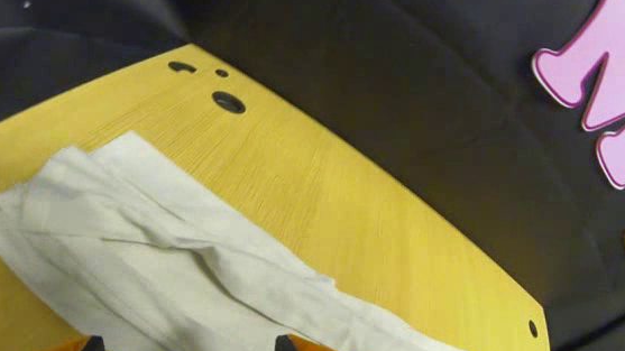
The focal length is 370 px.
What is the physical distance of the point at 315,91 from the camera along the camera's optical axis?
56.8 cm

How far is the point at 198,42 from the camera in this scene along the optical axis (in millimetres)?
569

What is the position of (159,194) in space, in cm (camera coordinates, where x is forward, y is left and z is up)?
(24.2, 11.0, -1.6)

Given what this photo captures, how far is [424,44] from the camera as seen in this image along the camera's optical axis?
1.454ft

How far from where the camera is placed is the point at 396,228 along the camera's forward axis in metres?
0.481

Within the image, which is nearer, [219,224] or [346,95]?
[219,224]

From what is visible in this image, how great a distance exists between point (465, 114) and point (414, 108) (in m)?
0.079

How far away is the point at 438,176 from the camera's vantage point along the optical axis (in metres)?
0.576

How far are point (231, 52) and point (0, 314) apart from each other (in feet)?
1.800

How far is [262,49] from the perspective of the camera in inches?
21.39

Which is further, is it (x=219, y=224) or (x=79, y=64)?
(x=79, y=64)

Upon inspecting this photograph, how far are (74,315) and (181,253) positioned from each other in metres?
0.086

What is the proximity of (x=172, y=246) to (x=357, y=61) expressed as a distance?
406 millimetres

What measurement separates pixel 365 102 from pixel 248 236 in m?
0.359

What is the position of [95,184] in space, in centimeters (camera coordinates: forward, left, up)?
(21.3, 14.7, -0.7)

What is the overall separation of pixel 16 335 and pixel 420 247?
473 mm

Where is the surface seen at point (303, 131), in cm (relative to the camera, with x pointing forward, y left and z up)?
(53.8, 1.2, 7.4)

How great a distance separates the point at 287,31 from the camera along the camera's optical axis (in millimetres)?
503

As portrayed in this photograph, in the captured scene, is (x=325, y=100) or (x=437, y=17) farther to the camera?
(x=325, y=100)

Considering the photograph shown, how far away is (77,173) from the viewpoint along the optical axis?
8.19 inches

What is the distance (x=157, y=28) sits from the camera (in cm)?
54.8
